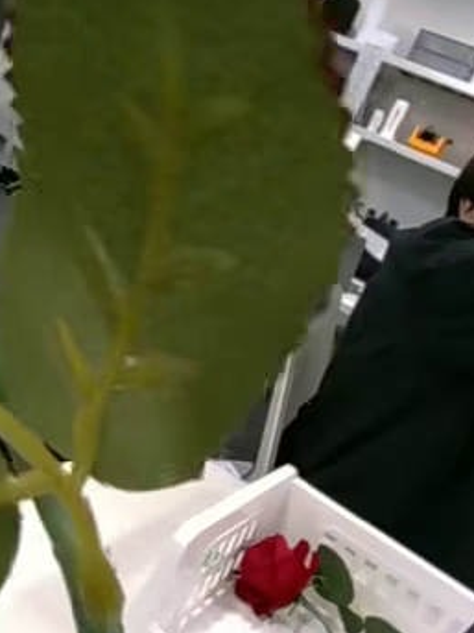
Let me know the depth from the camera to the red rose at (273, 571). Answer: 0.694 m.
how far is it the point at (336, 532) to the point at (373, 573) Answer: 0.055 m.
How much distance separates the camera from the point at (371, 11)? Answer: 5.648 m.
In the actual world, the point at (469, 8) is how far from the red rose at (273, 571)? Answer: 5.483 m.
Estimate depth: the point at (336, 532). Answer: 0.764 m.
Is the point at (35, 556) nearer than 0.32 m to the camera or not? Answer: No.
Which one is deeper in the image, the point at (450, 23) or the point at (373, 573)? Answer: The point at (450, 23).
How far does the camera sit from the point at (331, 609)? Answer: 0.717 m.
